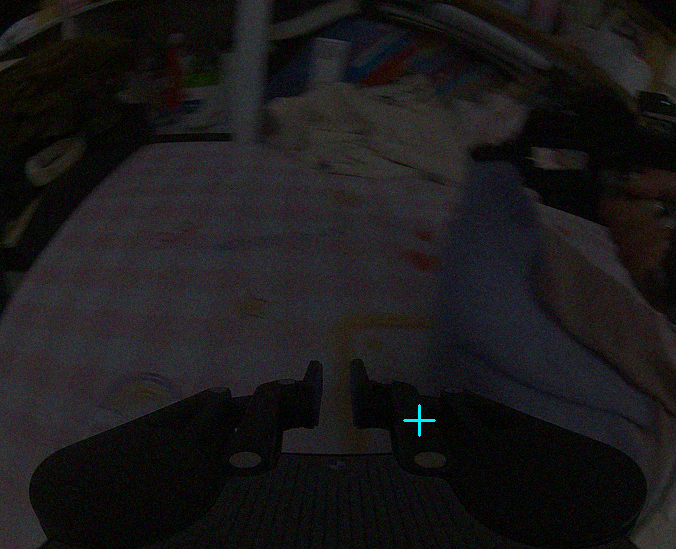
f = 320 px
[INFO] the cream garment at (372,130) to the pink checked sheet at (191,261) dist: 32 cm.
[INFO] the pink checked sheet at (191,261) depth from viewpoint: 26 cm.
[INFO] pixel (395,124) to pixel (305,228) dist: 25 cm.
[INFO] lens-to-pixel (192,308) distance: 23 cm.
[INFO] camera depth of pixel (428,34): 40 cm.
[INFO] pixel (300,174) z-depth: 40 cm.
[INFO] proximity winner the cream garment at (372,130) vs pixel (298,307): Pixel (298,307).
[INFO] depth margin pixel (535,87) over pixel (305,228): 14 cm.
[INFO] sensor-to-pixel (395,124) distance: 43 cm.
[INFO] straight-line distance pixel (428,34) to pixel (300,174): 36 cm.
